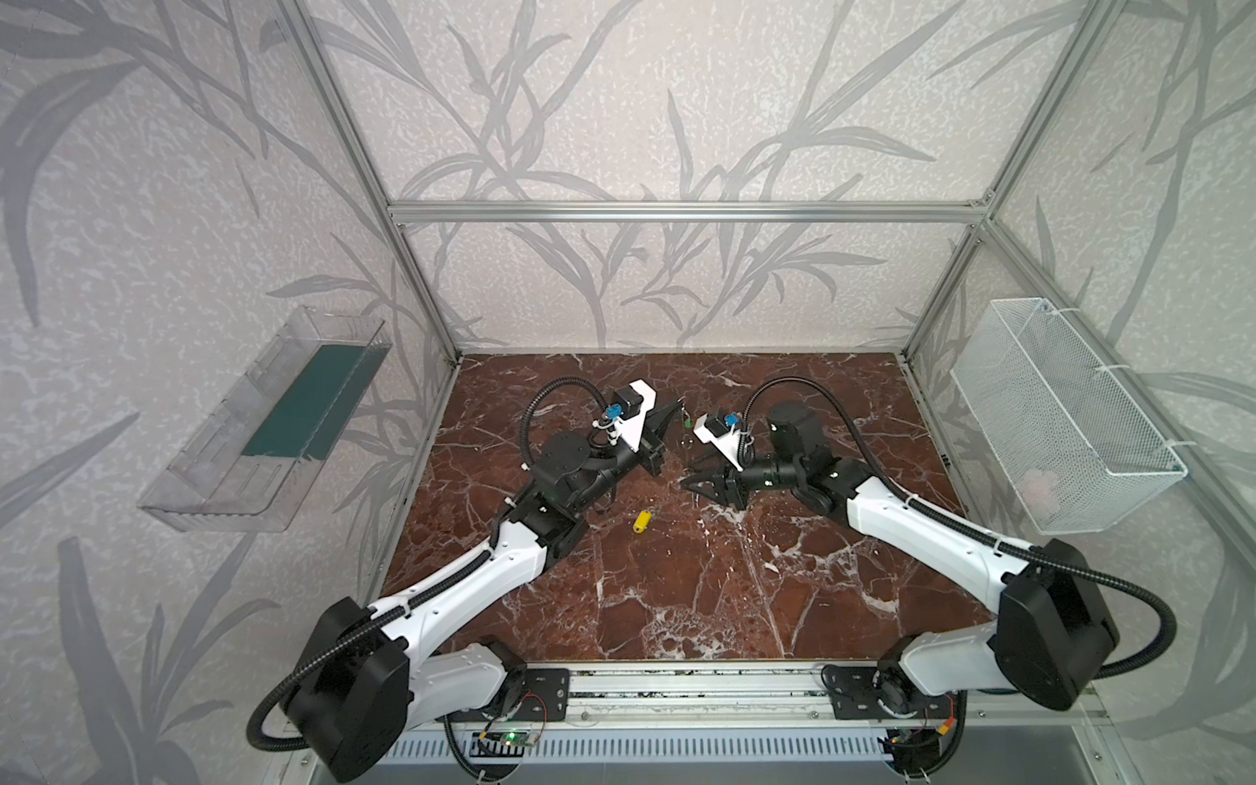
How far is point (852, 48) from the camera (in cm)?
77.7
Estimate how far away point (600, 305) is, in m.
1.175
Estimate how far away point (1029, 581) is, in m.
0.431
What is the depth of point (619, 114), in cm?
84.6
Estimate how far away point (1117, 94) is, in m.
0.721
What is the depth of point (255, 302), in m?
0.677
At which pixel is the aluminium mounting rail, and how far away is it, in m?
(640, 696), 0.769 m
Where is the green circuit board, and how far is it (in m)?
(511, 736), 0.720 m
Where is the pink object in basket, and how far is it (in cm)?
(1041, 492), 74.5 cm
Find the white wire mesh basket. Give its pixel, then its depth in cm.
(1069, 466), 78.2 cm
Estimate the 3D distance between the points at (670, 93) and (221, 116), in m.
0.637
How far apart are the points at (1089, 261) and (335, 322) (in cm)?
128.3
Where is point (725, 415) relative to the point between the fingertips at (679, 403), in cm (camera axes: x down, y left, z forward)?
1.7, -6.5, -2.1
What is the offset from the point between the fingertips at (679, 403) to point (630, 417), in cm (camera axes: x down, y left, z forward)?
1.5, 6.4, -10.9
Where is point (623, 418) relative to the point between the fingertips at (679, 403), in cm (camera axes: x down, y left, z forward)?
1.7, 7.2, -11.0
